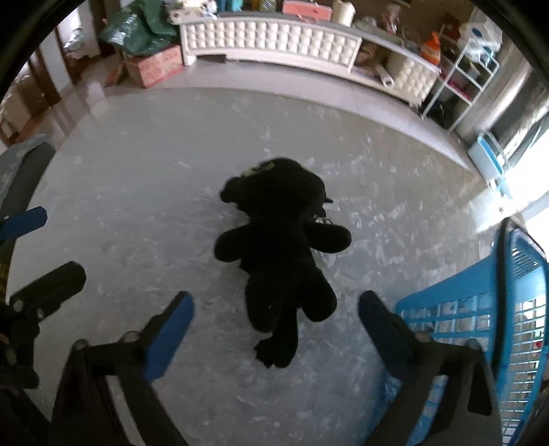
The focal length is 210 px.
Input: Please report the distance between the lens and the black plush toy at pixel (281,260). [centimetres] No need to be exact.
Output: approx. 10 centimetres
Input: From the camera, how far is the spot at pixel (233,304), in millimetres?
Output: approx. 136 millimetres
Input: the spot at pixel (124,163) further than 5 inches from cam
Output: yes
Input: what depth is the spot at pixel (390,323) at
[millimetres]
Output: approx. 73 millimetres
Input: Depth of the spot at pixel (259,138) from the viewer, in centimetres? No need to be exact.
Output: approx. 20 centimetres
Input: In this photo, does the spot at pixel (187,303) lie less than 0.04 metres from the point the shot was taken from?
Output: no
